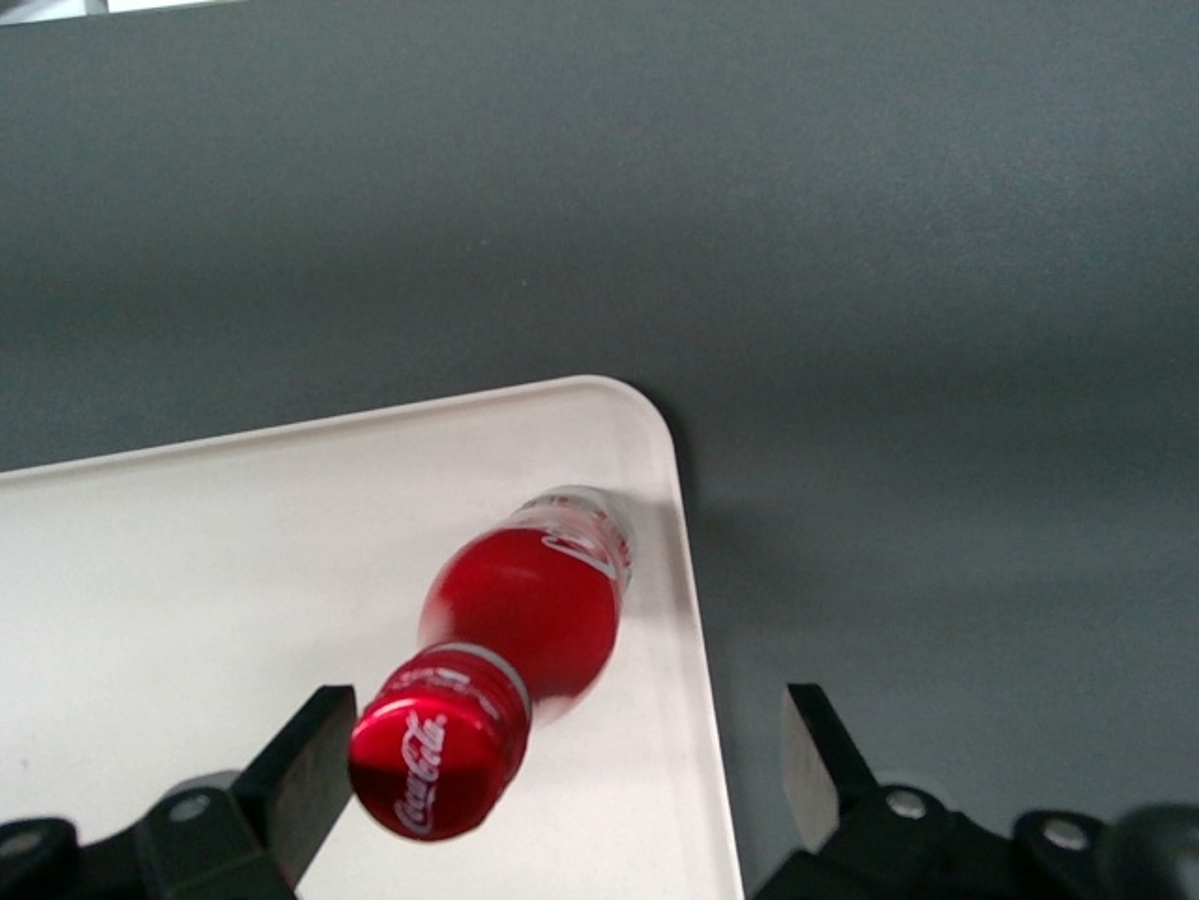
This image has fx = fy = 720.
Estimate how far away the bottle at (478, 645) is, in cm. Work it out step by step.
Real size ≈ 4.0 cm
Endpoints: (426, 604), (560, 711)
Size in the image = sqrt((560 - 426)^2 + (711 - 604)^2) = 171 px
Distance = focal length * real size / size in the image = 720 * 4.0 / 171 = 16.8 cm
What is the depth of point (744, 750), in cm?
29.7
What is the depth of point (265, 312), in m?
0.30
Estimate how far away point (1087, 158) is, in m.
0.28
